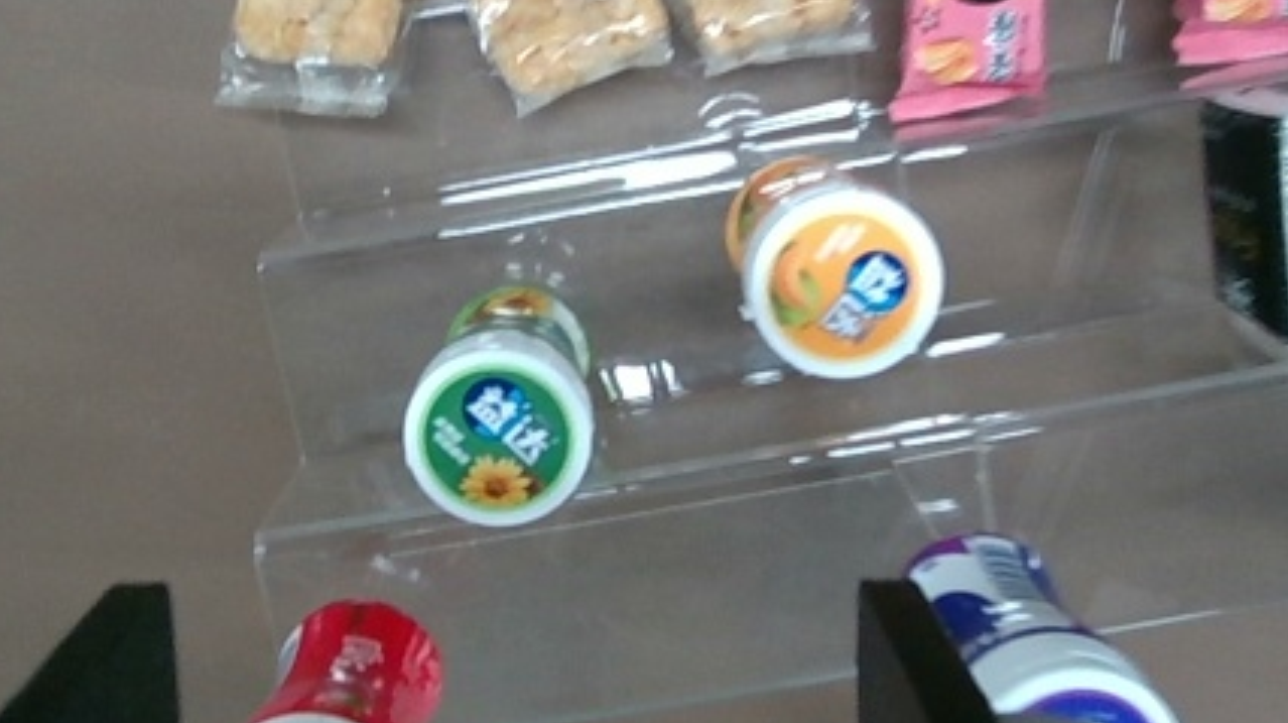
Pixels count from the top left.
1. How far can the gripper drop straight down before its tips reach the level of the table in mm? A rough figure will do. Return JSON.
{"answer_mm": 347}
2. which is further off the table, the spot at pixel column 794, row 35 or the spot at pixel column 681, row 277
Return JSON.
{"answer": "spot at pixel column 794, row 35"}
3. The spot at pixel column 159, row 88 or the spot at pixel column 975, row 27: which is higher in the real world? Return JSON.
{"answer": "spot at pixel column 975, row 27"}
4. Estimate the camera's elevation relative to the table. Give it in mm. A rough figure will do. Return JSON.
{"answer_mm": 492}
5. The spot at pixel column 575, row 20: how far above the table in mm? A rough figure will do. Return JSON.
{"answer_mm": 49}
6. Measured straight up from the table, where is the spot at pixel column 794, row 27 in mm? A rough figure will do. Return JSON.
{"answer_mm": 57}
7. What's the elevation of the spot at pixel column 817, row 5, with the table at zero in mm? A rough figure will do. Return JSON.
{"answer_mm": 58}
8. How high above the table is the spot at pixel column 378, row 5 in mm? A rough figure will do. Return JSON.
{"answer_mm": 52}
